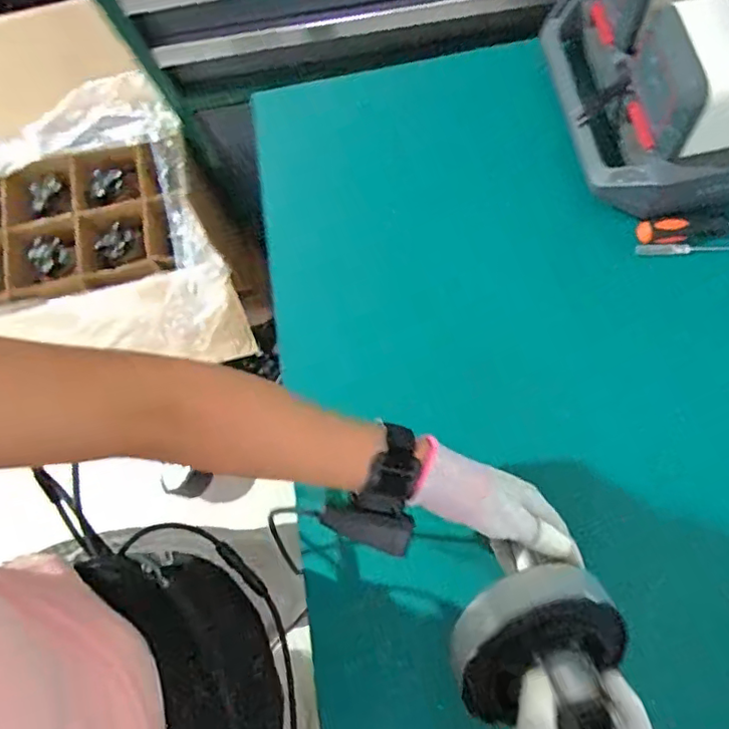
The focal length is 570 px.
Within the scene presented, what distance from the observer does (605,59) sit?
55.0 centimetres

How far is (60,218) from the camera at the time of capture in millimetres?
1115

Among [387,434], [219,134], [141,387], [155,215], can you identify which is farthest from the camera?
[155,215]

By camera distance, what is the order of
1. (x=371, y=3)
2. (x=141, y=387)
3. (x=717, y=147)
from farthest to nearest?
(x=371, y=3)
(x=717, y=147)
(x=141, y=387)

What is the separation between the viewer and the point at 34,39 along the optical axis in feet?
3.564

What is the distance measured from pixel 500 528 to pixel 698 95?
0.389 m

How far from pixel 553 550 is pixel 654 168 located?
0.375 meters

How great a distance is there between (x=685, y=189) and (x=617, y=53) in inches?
6.18

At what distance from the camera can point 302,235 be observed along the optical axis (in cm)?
78.6

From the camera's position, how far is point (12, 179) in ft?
3.796

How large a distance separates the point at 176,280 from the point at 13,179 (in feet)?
1.323

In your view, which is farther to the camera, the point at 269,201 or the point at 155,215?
the point at 155,215

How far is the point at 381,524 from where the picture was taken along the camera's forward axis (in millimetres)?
430

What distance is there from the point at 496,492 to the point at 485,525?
26 millimetres

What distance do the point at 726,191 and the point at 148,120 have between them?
3.317 feet

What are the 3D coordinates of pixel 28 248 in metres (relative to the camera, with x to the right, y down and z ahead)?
(-0.599, -0.214, 1.130)

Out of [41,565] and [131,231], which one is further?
[131,231]

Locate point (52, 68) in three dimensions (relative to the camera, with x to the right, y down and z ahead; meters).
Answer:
(-0.587, -0.573, 1.179)

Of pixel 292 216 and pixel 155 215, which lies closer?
pixel 292 216

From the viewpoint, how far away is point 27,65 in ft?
3.888

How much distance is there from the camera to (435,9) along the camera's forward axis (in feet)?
2.316

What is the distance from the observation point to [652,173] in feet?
1.694

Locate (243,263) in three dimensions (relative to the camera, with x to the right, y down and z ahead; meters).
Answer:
(-0.229, -0.202, 1.165)
